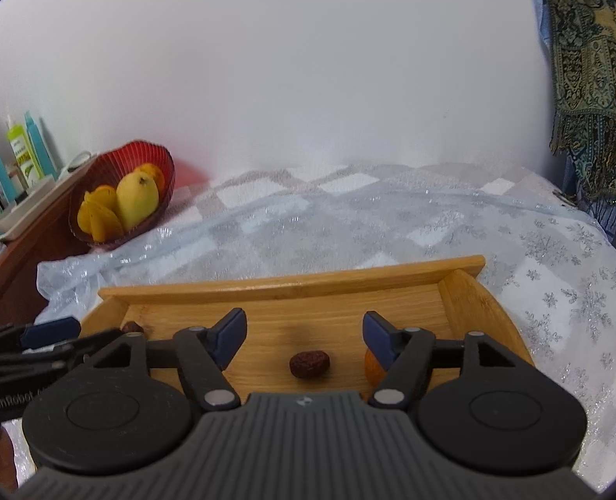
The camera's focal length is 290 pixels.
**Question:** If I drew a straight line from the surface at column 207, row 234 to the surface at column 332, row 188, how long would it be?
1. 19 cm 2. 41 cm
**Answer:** 1

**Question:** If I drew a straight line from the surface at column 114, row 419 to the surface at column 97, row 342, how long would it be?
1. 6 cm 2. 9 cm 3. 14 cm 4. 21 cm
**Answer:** 3

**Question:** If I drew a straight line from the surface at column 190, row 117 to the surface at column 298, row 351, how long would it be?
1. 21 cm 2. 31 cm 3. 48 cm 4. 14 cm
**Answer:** 3

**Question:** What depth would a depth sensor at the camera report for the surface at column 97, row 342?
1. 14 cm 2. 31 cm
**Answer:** 1

